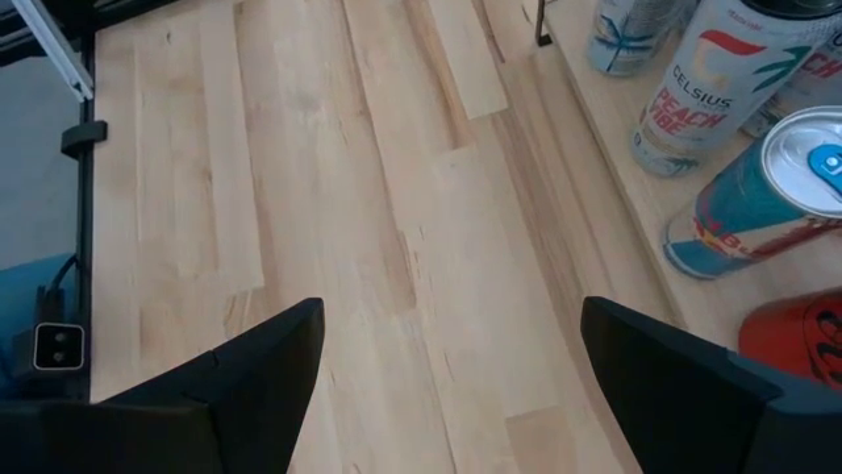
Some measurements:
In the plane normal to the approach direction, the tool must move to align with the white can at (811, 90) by 9.1 in right and 2.0 in up.
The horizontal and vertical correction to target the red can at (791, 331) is 7.4 in right and 2.7 in down.
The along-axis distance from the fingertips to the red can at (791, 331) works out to 3.9 in.
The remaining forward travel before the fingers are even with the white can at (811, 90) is 7.2 in.
